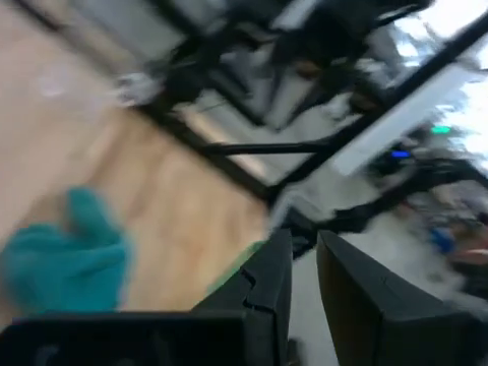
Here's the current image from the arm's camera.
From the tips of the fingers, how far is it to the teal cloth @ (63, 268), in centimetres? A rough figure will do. 34 cm
